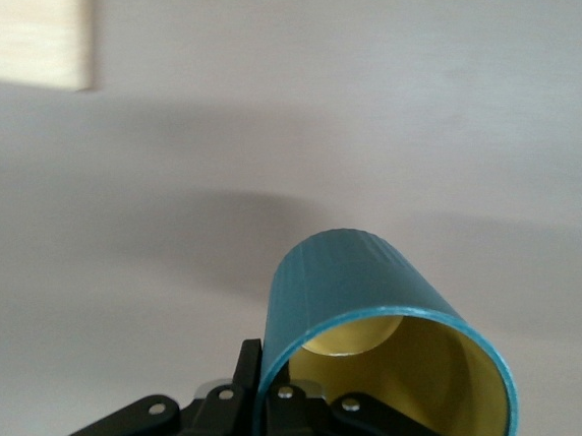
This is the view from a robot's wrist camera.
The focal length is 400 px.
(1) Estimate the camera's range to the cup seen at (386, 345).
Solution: about 20.7 centimeters
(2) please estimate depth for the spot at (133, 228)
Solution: about 32.9 centimeters
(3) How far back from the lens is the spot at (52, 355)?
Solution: about 37.2 centimeters
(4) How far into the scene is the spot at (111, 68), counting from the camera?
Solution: about 29.3 centimeters
